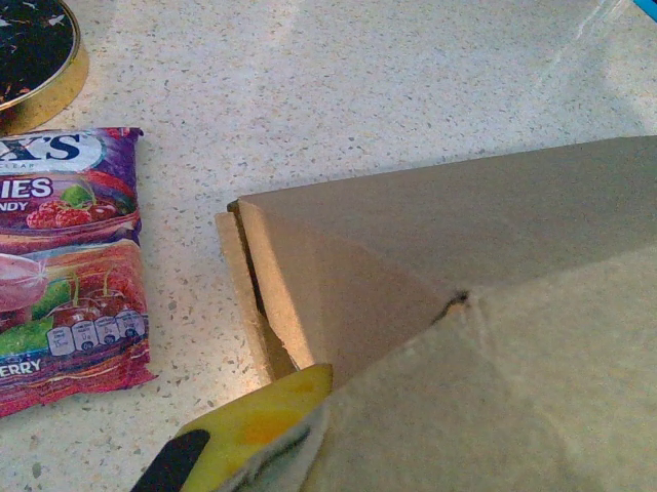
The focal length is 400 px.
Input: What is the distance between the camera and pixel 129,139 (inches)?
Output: approximately 8.8 in
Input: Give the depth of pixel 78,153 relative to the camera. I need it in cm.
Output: approximately 20.3 cm
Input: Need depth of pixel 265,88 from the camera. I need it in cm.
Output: approximately 30.3 cm
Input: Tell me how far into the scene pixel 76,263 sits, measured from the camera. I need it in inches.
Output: approximately 7.1 in
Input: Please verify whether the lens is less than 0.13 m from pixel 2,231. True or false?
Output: false
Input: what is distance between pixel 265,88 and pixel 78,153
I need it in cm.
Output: approximately 14.7 cm
